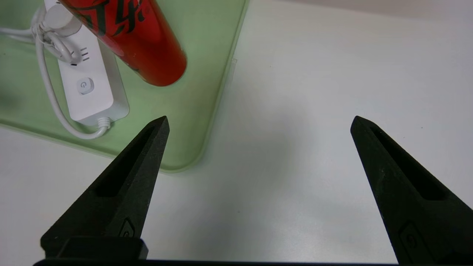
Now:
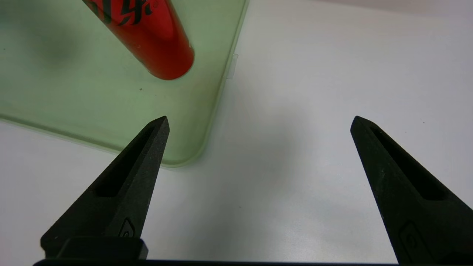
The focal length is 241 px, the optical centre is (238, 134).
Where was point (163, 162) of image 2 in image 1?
[163, 166]
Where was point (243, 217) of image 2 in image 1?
[245, 219]
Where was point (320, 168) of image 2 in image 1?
[320, 167]
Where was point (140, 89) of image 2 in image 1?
[137, 96]
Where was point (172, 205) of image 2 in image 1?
[174, 210]
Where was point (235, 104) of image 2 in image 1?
[232, 106]
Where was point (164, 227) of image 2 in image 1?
[167, 232]
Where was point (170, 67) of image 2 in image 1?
[166, 73]
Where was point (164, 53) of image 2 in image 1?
[159, 60]
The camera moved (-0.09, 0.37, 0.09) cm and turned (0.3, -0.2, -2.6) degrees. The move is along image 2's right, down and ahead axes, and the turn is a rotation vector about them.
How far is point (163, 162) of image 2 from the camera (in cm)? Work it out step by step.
Same point in image 1: (163, 166)
Lens distortion: small
Corrected for the turn = (163, 166) rotated by (-0.3, 0.2, 2.6) degrees = (162, 164)
Disparity in y = 164 − 162 = 2 px, too small to triangulate
Estimated depth ≈ 24.9 cm
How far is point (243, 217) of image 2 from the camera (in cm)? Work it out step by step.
Same point in image 1: (245, 219)
Lens distortion: small
Corrected for the turn = (245, 219) rotated by (-0.3, 0.2, 2.6) degrees = (242, 221)
Disparity in y = 221 − 217 = 4 px, too small to triangulate
Estimated depth ≈ 23.1 cm
